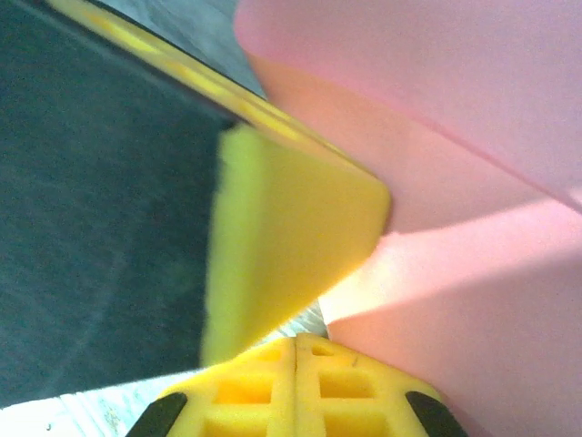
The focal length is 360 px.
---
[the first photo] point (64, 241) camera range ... 4.1 cm
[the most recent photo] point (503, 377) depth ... 6.1 cm
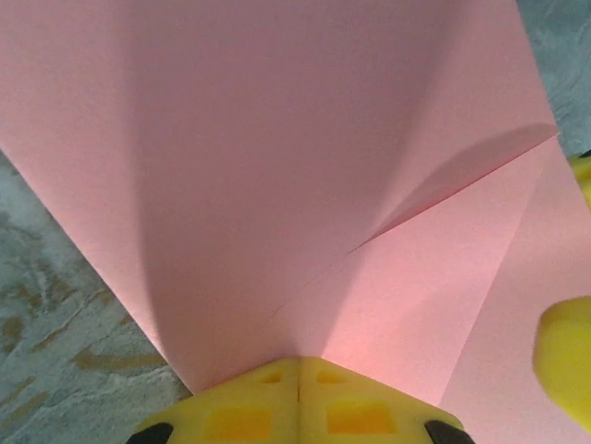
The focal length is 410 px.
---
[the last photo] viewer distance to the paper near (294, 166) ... 7.8 cm
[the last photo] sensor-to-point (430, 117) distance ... 9.6 cm
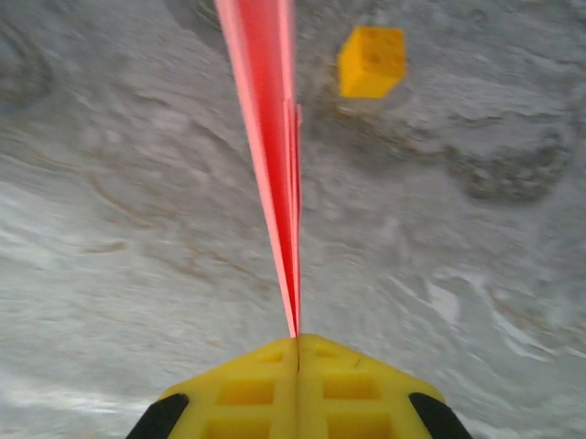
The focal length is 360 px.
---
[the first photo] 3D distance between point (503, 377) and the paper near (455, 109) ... 4.7 cm
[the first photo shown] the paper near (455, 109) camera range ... 6.1 cm
